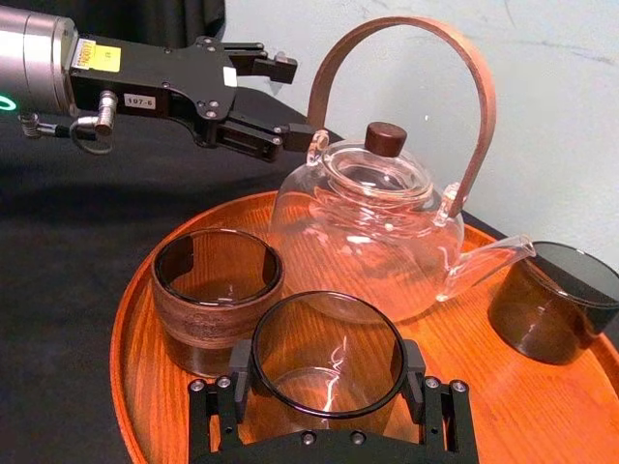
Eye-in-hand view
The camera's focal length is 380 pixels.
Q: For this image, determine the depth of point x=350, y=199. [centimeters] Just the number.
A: 24.3
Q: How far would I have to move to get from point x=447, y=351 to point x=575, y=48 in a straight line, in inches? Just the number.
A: 11.6
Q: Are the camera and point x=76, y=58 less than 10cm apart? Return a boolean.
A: False
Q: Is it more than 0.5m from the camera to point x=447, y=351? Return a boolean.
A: False
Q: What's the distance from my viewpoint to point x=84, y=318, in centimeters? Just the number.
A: 24.1
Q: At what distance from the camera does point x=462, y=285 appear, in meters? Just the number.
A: 0.254
